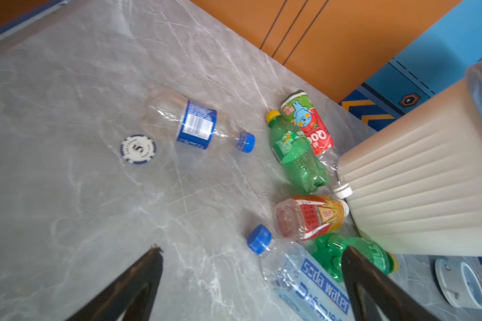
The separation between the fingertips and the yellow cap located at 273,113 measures 29.5 cm.
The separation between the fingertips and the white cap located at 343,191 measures 29.9 cm.
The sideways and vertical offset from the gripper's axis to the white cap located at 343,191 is 17.0 cm right and 12.6 cm down.
